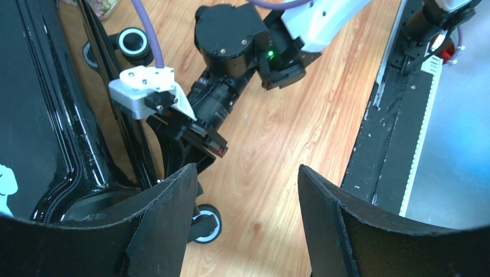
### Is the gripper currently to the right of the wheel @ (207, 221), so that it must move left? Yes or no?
yes

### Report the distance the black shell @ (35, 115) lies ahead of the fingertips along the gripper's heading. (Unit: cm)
Close to 6.4 cm.

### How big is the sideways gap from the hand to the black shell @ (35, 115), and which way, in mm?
Close to 176 mm left.

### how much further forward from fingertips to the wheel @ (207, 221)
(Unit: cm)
Estimated 5.9 cm.

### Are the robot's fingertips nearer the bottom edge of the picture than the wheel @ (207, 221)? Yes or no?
No.

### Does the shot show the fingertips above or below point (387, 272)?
The fingertips appear above point (387, 272) in the shot.

